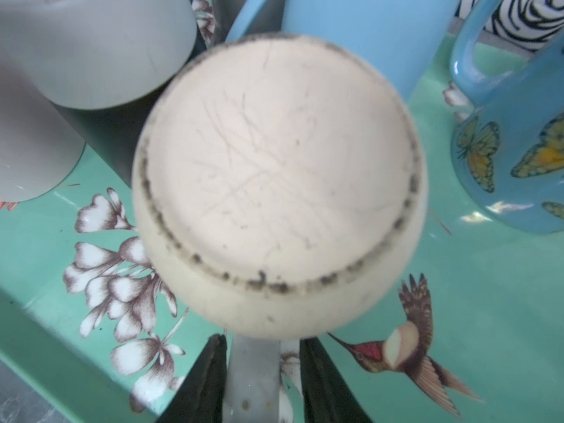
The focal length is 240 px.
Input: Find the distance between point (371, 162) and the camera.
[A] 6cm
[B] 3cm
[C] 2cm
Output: [A] 6cm
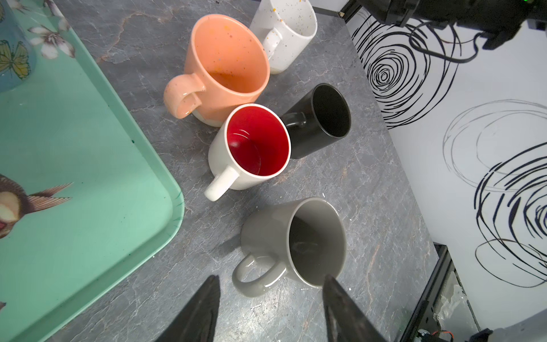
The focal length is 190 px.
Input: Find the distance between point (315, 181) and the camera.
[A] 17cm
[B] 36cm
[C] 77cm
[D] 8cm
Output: [B] 36cm
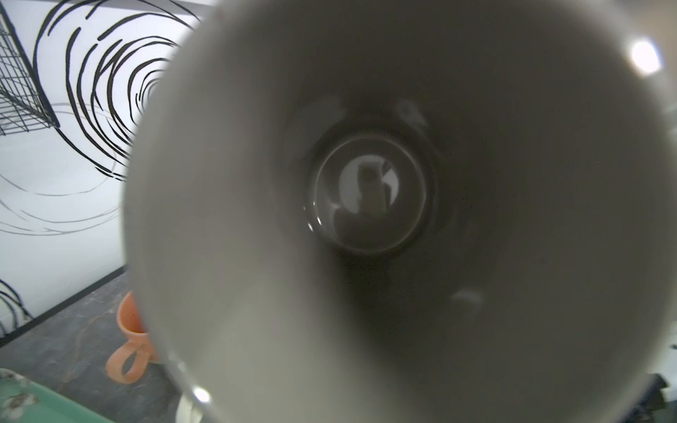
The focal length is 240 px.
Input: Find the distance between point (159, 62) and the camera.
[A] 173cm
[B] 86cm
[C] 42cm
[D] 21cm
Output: [C] 42cm
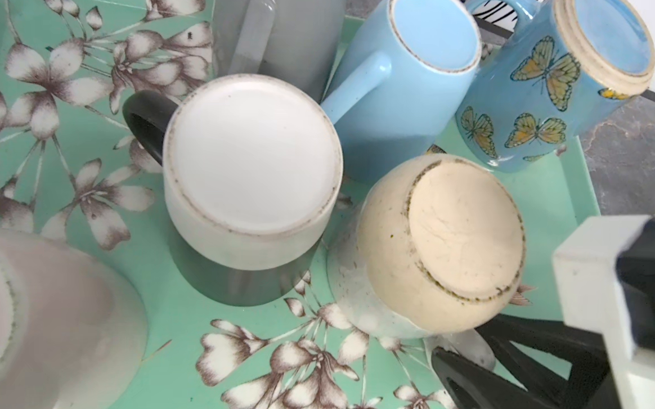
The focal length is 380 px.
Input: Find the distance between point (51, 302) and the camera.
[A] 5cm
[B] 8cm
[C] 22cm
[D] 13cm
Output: [D] 13cm
